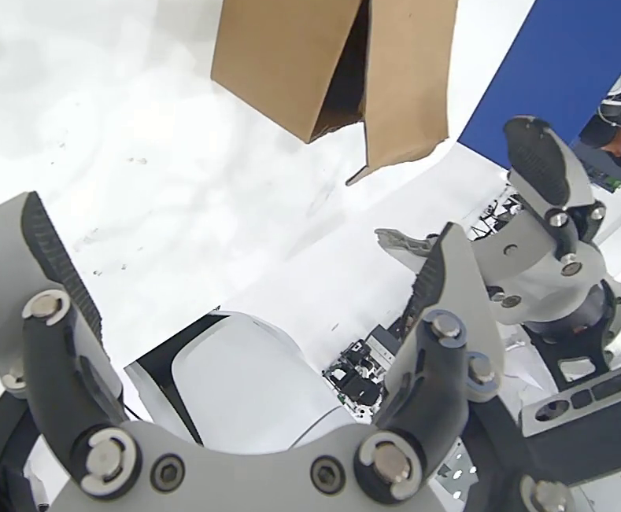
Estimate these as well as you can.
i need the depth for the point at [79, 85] 152 mm
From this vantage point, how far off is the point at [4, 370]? 71 mm
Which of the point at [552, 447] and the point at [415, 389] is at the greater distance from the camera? the point at [552, 447]
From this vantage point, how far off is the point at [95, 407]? 64 mm
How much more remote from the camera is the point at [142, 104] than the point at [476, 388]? 96 mm
